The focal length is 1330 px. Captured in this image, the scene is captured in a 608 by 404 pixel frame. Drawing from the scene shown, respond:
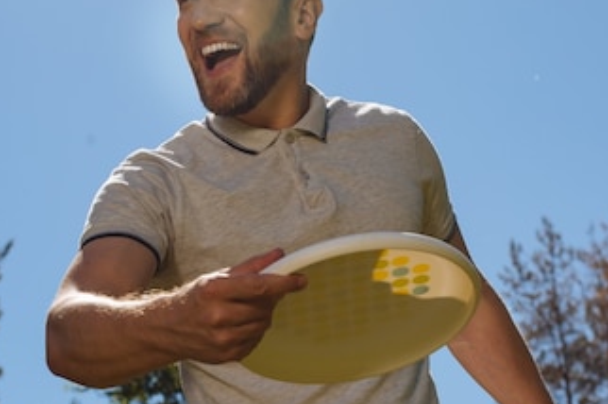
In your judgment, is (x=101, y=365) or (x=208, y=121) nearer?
(x=101, y=365)

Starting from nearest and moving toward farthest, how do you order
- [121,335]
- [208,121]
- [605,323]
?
[121,335]
[208,121]
[605,323]

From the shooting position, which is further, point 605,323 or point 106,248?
point 605,323

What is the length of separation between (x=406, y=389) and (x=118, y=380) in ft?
2.67

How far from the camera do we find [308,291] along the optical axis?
224 centimetres

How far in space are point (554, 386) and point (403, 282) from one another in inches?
1250

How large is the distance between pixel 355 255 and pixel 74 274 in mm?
553

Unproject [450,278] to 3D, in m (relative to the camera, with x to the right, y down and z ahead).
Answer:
(0.27, 0.14, 2.40)

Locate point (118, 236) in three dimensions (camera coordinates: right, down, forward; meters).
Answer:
(-0.35, 0.07, 2.49)

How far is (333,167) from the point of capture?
9.43 feet

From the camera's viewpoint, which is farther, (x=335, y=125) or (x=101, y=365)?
(x=335, y=125)

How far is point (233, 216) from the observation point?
2.72 m

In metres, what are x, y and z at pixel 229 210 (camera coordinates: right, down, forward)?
(-0.15, 0.02, 2.73)

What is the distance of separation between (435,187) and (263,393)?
2.47ft

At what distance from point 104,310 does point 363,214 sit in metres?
0.86

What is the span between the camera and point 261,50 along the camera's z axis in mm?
2947

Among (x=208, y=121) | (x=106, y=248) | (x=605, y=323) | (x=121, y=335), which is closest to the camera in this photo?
(x=121, y=335)

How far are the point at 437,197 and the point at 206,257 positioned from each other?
67 centimetres

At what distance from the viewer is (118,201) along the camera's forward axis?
259 centimetres

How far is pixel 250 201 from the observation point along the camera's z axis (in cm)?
275

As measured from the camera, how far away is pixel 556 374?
32955 millimetres

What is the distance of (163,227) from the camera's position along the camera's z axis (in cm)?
265

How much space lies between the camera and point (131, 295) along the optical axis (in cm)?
218
